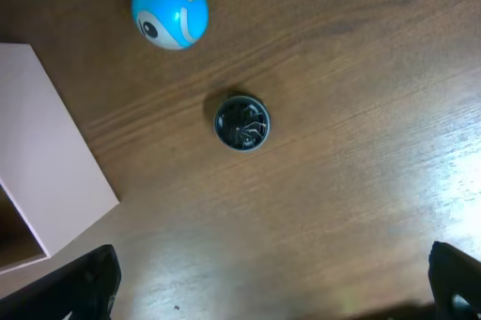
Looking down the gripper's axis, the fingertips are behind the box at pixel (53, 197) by 15.1 cm.
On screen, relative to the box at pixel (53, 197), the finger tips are lower.
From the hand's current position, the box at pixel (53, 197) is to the left.
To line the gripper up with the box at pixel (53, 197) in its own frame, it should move 18.8 cm left and 7.7 cm down.
